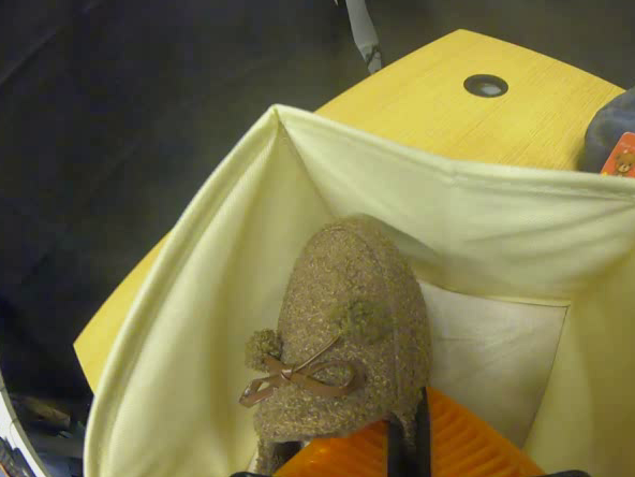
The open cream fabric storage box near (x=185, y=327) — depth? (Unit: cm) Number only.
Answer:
14.2
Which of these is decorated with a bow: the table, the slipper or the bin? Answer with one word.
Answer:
Slipper
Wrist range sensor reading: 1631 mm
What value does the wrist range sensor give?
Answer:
1631 mm
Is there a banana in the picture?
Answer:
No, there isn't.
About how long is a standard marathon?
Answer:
About 42.2 kilometres
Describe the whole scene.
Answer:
An open cream fabric bin sits on a light wooden table. A brown fuzzy slipper with a bow and pom-poms is over the bin, next to ridged orange gripper parts at the bottom edge. The area around the table is dark.
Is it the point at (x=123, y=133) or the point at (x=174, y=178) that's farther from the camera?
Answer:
point at (x=174, y=178)
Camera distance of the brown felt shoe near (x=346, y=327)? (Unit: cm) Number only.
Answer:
12.4
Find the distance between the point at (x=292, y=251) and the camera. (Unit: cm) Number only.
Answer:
19.9
